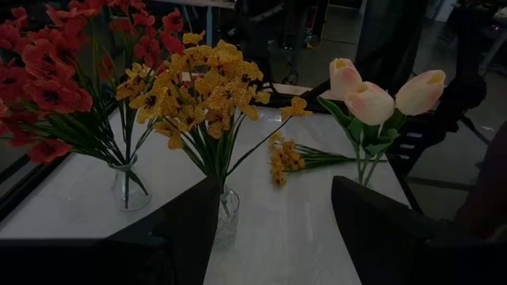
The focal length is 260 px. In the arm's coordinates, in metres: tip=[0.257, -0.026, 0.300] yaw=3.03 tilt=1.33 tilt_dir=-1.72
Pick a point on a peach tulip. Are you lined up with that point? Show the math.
Peach tulip: pixel (420, 93)
Going straight down, the gripper lands: below the picture
Error right in the picture ≈ 0.134 m
Error up in the picture ≈ 0.129 m
Picture right, in the arm's axes = (cos(yaw), sin(yaw)) = (cos(3.03), sin(3.03)) = (-0.994, 0.111)
Picture up, in the arm's axes = (-sin(yaw), cos(yaw)) = (-0.111, -0.994)
Move = error right · picture right + error up · picture up = 0.134 · (-0.994, 0.111) + 0.129 · (-0.111, -0.994) = (-0.148, -0.113) m
Goal = tip + move = (0.257, -0.026) + (-0.148, -0.113) = (0.109, -0.139) m
Length of the move = √((-0.148)² + (-0.113)²) = 0.186 m
Lined up (within 0.02 m)? 0.186 ≥ 0.02, so no
